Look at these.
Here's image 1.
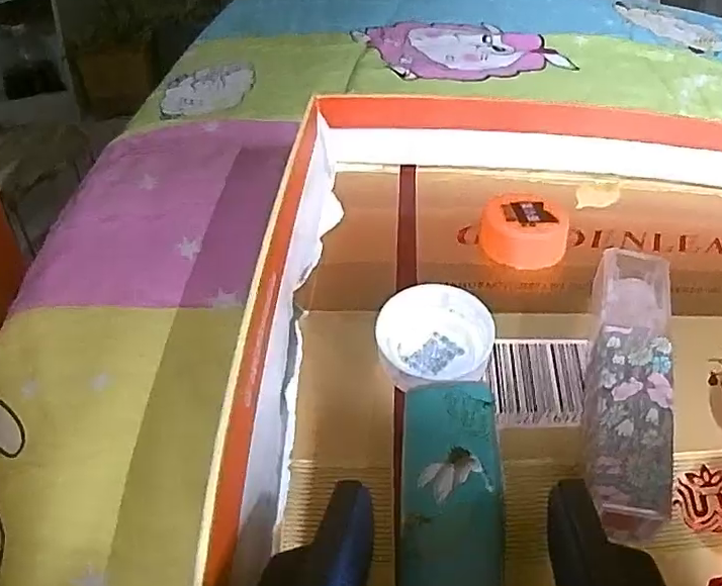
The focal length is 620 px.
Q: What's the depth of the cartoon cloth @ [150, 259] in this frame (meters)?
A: The cartoon cloth @ [150, 259] appears at a camera distance of 0.211 m.
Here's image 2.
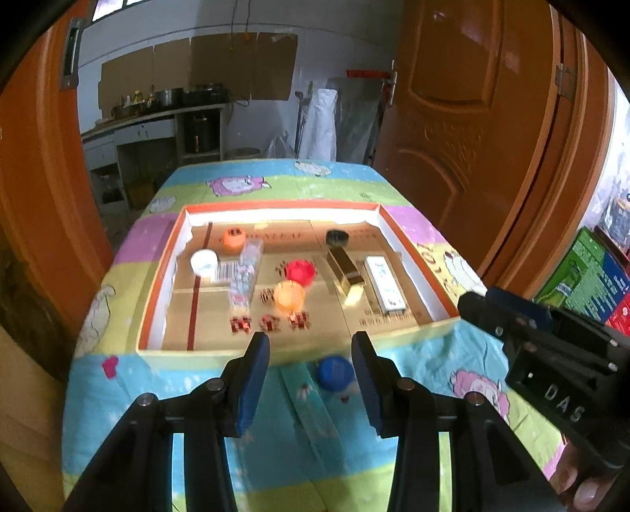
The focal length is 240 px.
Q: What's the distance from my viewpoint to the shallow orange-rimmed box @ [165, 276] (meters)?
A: The shallow orange-rimmed box @ [165, 276] lies at roughly 0.226 m from the camera.
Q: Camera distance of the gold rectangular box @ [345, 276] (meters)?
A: In this image, the depth of the gold rectangular box @ [345, 276] is roughly 0.253 m.
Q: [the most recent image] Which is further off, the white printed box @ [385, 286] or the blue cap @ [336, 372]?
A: Of the white printed box @ [385, 286] and the blue cap @ [336, 372], the one sitting further away is the white printed box.
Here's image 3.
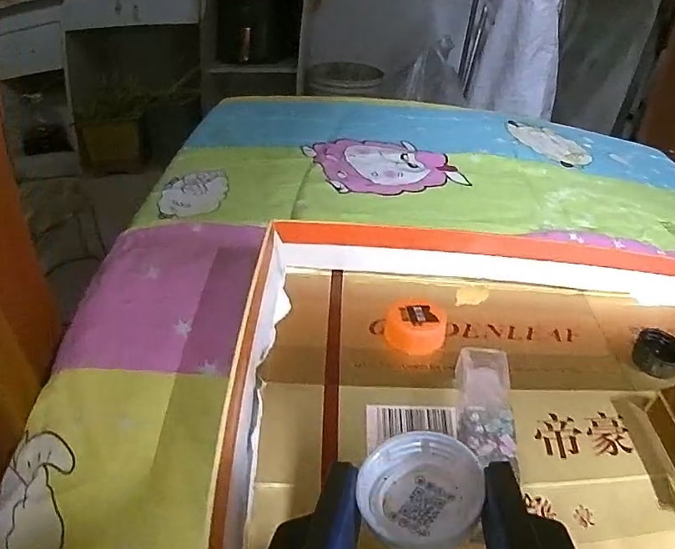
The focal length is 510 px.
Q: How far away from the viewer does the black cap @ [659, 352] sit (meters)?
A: The black cap @ [659, 352] appears at a camera distance of 0.228 m.
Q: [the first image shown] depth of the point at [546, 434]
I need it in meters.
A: Measured from the camera, the point at [546, 434] is 0.150 m away.
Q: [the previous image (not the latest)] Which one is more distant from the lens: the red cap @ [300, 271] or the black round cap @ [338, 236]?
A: Of the red cap @ [300, 271] and the black round cap @ [338, 236], the one farther from the camera is the black round cap.
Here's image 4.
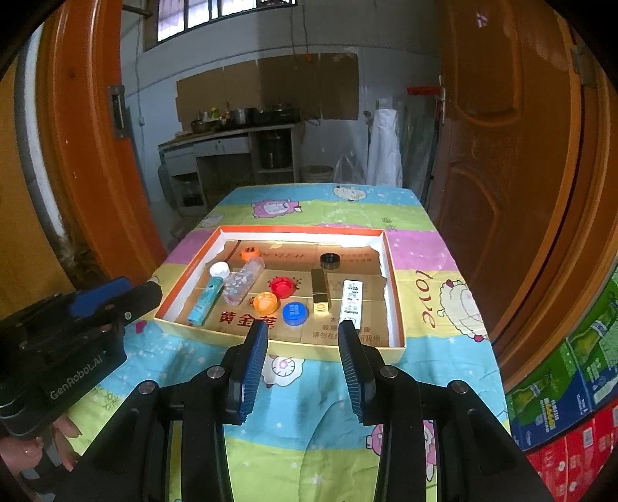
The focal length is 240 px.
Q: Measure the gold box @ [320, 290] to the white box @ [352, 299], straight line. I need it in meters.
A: The real-world distance between the gold box @ [320, 290] and the white box @ [352, 299] is approximately 0.043 m.
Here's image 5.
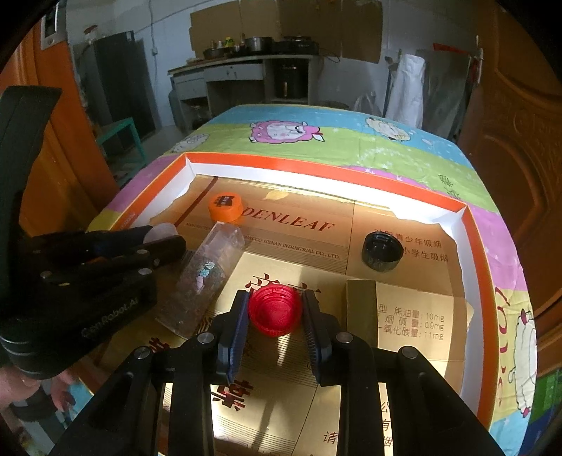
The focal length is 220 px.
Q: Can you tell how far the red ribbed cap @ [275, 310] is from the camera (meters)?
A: The estimated depth of the red ribbed cap @ [275, 310] from the camera is 0.116 m.
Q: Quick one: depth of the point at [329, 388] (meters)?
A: Looking through the camera, the point at [329, 388] is about 0.098 m away.
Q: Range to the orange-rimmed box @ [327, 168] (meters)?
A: The scene depth at the orange-rimmed box @ [327, 168] is 0.181 m.
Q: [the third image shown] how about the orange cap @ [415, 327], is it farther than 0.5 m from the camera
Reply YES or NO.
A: NO
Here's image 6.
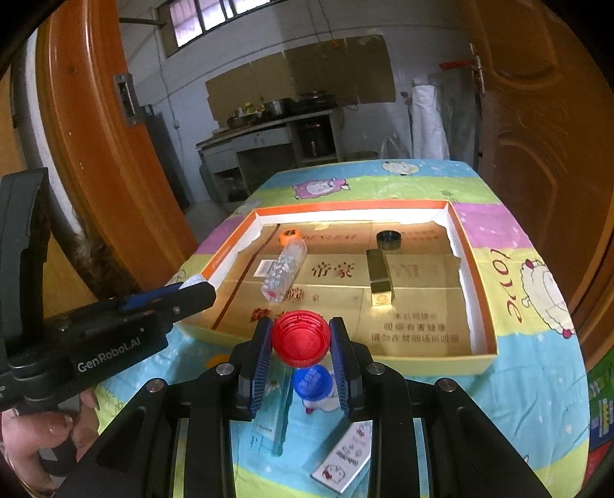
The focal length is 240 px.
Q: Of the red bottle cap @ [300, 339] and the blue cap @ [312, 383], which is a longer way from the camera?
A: Of the red bottle cap @ [300, 339] and the blue cap @ [312, 383], the one with the larger depth is the blue cap.
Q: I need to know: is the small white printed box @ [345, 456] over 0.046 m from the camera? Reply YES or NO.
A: YES
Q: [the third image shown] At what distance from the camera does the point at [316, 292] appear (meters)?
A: Looking through the camera, the point at [316, 292] is about 0.277 m away.
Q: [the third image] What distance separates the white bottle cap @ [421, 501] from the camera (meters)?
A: From the lens, the white bottle cap @ [421, 501] is about 0.108 m away.
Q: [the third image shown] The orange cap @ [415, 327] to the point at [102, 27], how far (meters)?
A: The actual distance between the orange cap @ [415, 327] and the point at [102, 27] is close to 1.677 m.
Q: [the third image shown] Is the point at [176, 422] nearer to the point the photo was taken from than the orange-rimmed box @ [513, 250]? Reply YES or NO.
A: YES
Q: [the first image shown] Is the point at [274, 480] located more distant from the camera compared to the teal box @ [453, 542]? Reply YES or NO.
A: YES
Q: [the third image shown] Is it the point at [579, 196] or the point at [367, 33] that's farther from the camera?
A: Between the point at [367, 33] and the point at [579, 196], the one that lies farther from the camera is the point at [367, 33].
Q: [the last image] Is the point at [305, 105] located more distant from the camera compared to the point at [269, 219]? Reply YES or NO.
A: YES
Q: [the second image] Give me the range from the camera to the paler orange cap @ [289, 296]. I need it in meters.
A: The paler orange cap @ [289, 296] lies at roughly 0.237 m from the camera.
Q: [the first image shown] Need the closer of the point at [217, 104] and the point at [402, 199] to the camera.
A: Between the point at [217, 104] and the point at [402, 199], the one closer to the camera is the point at [402, 199].
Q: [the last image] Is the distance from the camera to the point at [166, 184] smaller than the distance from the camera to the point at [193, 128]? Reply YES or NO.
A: YES
